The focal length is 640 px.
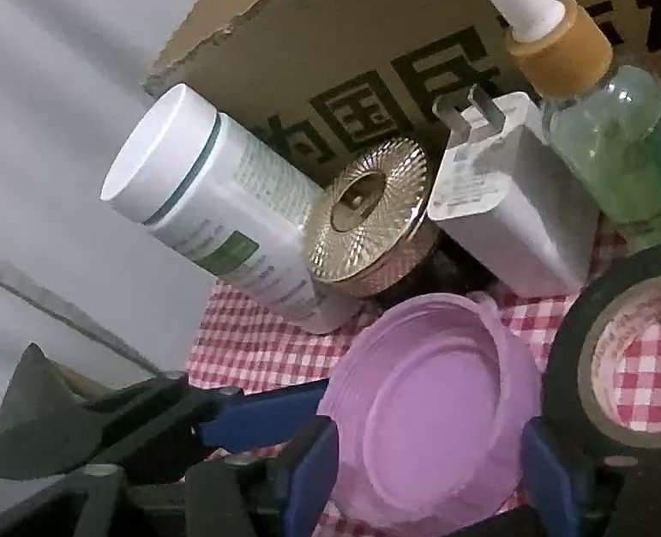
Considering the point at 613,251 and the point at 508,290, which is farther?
the point at 508,290

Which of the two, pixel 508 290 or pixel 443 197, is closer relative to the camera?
pixel 443 197

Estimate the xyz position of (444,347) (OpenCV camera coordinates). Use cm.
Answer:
(3.1, 2.2, 17.5)

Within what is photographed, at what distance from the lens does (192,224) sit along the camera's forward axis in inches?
8.54

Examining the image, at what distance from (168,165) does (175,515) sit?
14.1 cm

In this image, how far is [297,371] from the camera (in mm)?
266

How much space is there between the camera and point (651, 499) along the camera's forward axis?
75 mm

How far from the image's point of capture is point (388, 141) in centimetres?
21.7

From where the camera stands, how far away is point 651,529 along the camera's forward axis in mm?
67

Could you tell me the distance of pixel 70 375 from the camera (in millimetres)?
1018

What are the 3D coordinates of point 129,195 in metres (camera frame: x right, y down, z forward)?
(-0.068, -0.025, 0.209)

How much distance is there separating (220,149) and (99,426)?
3.91 inches

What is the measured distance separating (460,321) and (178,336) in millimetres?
1111

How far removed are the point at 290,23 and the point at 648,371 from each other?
142 millimetres

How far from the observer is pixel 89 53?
1126 mm

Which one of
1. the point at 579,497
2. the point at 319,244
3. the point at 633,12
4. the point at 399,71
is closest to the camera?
the point at 579,497

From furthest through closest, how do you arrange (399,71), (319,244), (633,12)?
(319,244) > (399,71) > (633,12)

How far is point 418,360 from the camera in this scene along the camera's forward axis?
0.18 metres

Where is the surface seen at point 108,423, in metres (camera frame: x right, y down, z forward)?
(-0.072, 0.048, 0.192)

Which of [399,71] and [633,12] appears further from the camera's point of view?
[399,71]

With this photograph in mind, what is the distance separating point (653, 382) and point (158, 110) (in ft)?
0.60

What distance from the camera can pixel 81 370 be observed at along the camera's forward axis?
1.08 meters

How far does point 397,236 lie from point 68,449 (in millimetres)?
119
